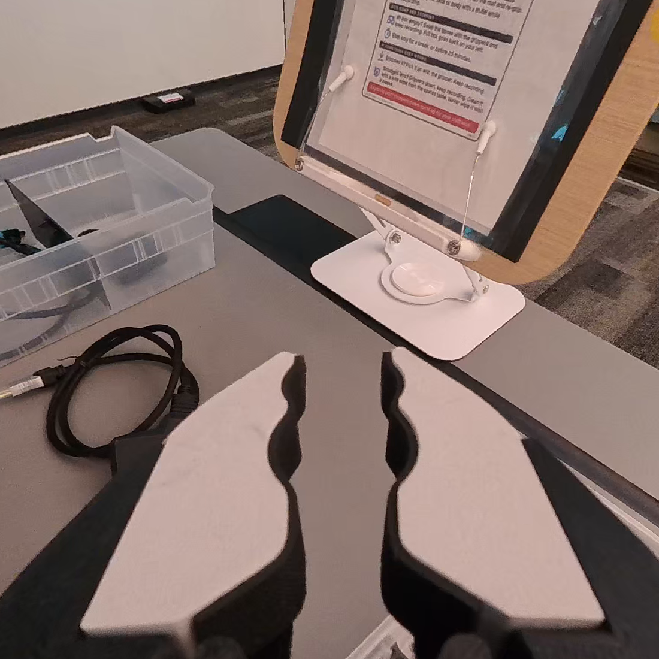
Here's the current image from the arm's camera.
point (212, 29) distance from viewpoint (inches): 125
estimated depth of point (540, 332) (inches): 21
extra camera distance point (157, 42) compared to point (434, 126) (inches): 101
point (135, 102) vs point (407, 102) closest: point (407, 102)
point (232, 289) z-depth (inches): 23
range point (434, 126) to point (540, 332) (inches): 10
